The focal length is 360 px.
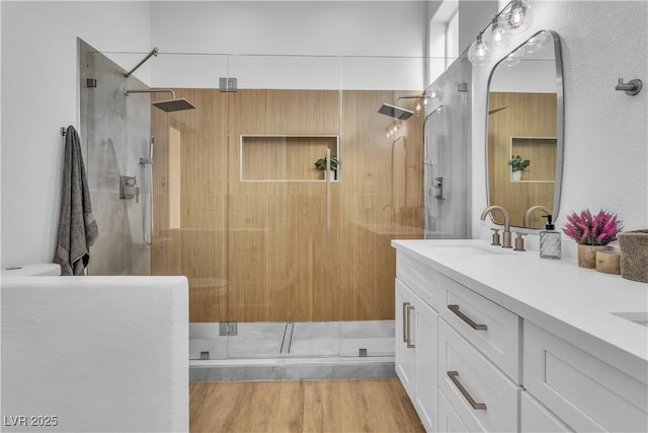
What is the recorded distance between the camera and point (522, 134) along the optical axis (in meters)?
1.75

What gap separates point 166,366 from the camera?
3.67 feet

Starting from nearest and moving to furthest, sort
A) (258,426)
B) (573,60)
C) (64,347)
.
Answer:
(64,347) → (573,60) → (258,426)

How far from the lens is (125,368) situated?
110 cm

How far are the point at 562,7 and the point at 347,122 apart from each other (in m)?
1.25

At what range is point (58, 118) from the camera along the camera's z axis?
6.38 ft

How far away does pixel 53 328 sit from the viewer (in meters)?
1.09

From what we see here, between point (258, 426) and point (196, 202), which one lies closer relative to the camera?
point (258, 426)

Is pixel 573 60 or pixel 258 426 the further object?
pixel 258 426

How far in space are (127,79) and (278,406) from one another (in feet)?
7.47

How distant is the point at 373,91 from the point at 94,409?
6.96ft

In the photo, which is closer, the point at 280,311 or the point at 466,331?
the point at 466,331

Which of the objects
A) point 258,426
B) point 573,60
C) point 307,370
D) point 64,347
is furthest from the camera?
point 307,370

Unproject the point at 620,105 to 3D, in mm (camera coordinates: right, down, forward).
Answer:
(988, -368, 1215)

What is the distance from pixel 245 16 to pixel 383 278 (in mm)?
2435

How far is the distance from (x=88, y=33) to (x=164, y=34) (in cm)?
95

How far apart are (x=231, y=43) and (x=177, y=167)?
138 centimetres

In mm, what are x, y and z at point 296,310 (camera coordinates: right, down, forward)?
(-188, 636, 2461)

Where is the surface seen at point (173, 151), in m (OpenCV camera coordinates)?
(-0.97, -0.42, 2.36)

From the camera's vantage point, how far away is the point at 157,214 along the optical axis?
93.4 inches

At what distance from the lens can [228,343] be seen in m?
2.40

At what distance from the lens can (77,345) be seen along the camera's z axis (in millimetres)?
1093

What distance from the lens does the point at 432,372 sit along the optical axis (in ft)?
4.84
